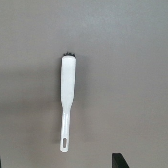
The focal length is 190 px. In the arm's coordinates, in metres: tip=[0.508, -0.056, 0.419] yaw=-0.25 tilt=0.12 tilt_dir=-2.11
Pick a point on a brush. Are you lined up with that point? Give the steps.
Brush: at (66, 95)
Going straight down, the gripper lands at: (68, 78)
Offset right in the picture ≈ -0.006 m
Offset up in the picture ≈ -0.049 m
Picture right, in the arm's axes = (cos(yaw), sin(yaw)) = (cos(-0.25), sin(-0.25)) = (0.969, -0.247)
Picture up, in the arm's axes = (-sin(yaw), cos(yaw)) = (0.247, 0.969)
Move = offset right * picture right + offset up * picture up = -0.006 * (0.969, -0.247) + (-0.049) * (0.247, 0.969) = (-0.018, -0.046) m
Target = tip + move = (0.508, -0.056) + (-0.018, -0.046) = (0.490, -0.102) m
Distance to move = sqrt((-0.018)^2 + (-0.046)^2) = 0.049 m
Lined up (within 0.02 m)? 0.049 >= 0.02, so no
